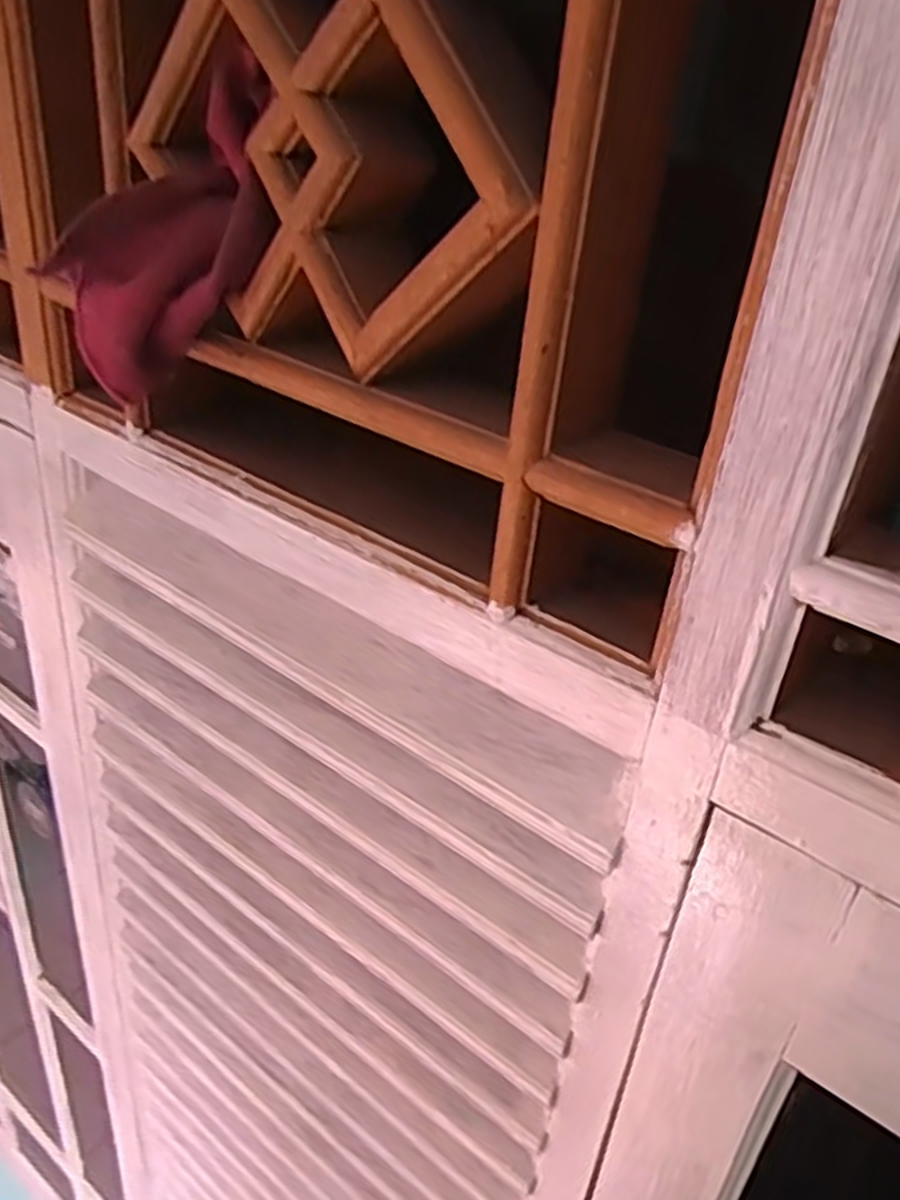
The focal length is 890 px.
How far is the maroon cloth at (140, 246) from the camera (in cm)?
39.6
